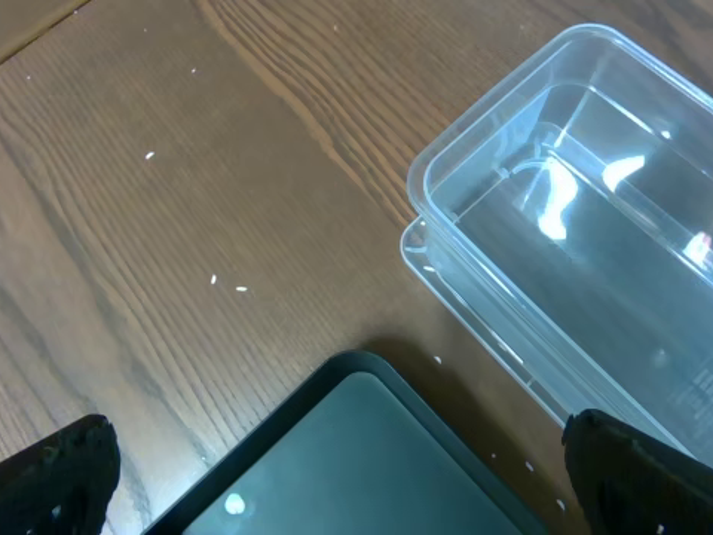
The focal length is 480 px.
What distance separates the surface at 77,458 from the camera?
around 84 millimetres
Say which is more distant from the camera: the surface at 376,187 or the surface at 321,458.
the surface at 376,187
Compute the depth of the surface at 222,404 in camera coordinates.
around 307 millimetres
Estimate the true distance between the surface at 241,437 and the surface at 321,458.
around 53 millimetres
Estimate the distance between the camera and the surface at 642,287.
around 309 millimetres
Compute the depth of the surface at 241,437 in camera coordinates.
around 301 millimetres
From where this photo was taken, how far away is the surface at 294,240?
around 335 millimetres
